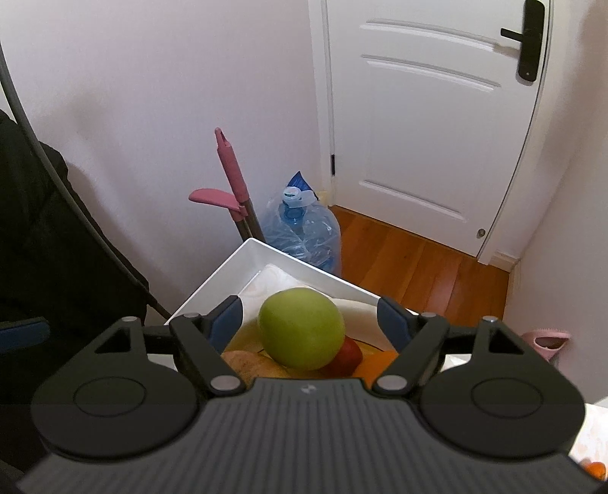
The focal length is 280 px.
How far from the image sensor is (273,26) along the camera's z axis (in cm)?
70.3

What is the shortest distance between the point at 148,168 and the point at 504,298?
1.353 m

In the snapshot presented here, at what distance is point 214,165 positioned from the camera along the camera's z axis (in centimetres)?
76.0

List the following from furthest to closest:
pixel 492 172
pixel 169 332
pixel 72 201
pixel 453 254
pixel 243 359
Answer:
pixel 453 254 → pixel 492 172 → pixel 72 201 → pixel 243 359 → pixel 169 332

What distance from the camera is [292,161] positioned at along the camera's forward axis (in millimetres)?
1092

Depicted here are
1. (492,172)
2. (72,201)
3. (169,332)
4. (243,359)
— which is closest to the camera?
(169,332)

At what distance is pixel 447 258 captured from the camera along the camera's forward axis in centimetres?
115.7

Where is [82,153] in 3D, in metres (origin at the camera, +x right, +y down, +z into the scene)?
(-0.451, -0.164, 0.415)

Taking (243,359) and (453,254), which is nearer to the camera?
(243,359)

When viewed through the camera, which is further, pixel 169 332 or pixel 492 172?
pixel 492 172

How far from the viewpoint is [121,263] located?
39.0 centimetres

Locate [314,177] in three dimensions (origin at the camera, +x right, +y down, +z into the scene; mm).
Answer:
(29, -266, 1285)

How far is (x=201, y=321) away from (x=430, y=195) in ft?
3.743

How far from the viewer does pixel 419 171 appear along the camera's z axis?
3.397 ft

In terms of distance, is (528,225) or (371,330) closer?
(371,330)

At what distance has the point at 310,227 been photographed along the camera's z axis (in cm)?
80.0

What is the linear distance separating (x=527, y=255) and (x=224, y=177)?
1.179 metres

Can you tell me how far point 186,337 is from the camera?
7.4 cm

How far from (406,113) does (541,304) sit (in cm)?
79.5

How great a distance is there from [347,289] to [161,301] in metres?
0.740

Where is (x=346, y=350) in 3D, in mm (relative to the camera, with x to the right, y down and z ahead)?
(26, 78, 180)

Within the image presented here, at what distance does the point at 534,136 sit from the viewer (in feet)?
2.167

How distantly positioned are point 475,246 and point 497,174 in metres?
0.380
